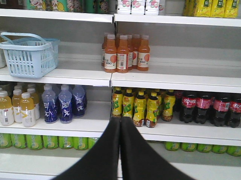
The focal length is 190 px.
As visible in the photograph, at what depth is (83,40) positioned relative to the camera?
117.5 cm

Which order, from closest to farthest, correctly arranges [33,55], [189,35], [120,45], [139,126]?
[33,55] < [120,45] < [139,126] < [189,35]

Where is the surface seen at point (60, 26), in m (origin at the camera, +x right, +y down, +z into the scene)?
(-0.361, -0.358, 1.151)

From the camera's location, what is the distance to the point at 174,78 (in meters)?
0.943

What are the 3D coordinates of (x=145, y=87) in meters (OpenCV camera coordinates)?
(0.124, 0.013, 0.895)

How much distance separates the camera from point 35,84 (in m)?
1.089

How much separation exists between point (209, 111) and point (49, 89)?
3.019 feet

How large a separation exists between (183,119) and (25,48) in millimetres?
908

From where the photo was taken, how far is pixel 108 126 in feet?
0.335

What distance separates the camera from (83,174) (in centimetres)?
6.0

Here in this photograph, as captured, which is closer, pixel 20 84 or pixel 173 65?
pixel 20 84

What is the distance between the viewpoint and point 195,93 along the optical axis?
107.1cm

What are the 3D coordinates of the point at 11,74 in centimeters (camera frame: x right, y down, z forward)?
(-48.9, -4.4, 85.5)

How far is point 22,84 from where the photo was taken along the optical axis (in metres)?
1.070

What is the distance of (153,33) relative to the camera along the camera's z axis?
3.760ft

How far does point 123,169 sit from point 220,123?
115.7 centimetres

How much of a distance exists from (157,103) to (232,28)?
65.2 centimetres

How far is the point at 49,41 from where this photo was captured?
1.024m

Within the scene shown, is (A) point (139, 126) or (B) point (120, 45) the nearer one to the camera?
(B) point (120, 45)

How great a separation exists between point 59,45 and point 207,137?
101.9cm

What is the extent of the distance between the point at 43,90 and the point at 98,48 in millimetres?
417

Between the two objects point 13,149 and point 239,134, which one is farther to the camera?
point 13,149

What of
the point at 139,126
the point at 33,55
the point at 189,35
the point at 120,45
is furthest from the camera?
the point at 189,35
